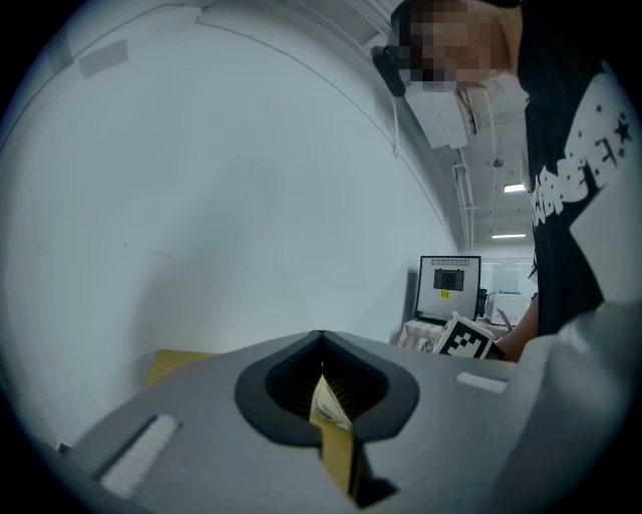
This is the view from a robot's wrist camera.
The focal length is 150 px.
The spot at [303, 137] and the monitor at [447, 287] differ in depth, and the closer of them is the spot at [303, 137].
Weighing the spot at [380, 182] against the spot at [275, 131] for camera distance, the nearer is the spot at [275, 131].
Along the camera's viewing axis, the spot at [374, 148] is 84.3 cm out.
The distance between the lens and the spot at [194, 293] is 31.4 cm.
